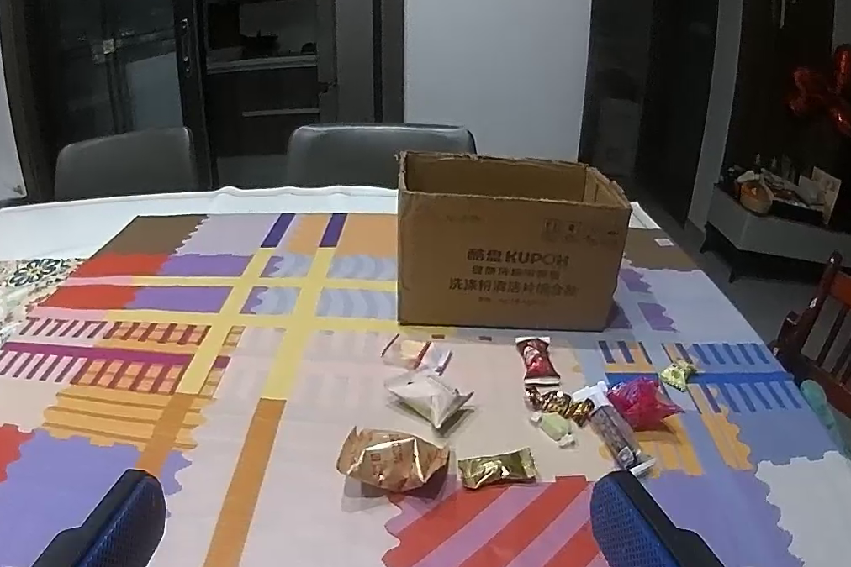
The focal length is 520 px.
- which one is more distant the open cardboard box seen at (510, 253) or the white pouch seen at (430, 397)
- the open cardboard box
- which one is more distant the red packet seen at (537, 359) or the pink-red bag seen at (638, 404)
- the red packet
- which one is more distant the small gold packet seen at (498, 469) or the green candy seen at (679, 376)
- the green candy
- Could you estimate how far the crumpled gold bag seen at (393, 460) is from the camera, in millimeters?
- 354 mm
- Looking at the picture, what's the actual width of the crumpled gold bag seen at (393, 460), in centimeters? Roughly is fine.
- 5 cm
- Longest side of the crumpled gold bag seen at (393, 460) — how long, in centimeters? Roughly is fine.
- 7 cm
